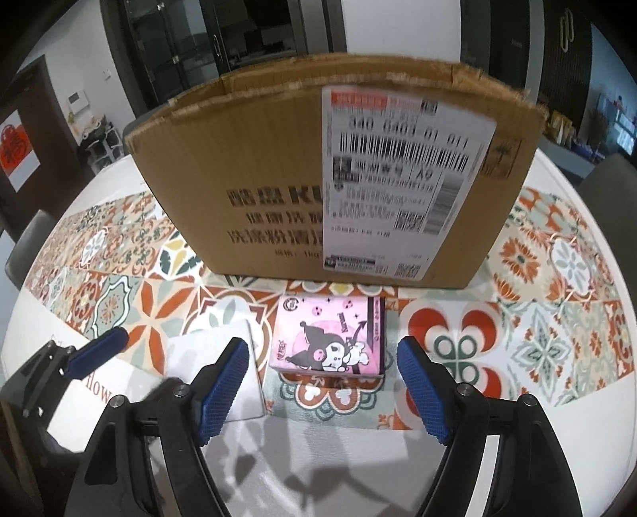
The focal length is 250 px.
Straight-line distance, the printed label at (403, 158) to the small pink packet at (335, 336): 10.4 cm.
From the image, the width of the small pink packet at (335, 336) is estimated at 6.9 cm.
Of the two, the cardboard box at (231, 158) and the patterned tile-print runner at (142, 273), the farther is the patterned tile-print runner.
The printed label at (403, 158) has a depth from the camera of 9.6 cm.
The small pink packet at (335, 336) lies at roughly 14.3 cm from the camera.
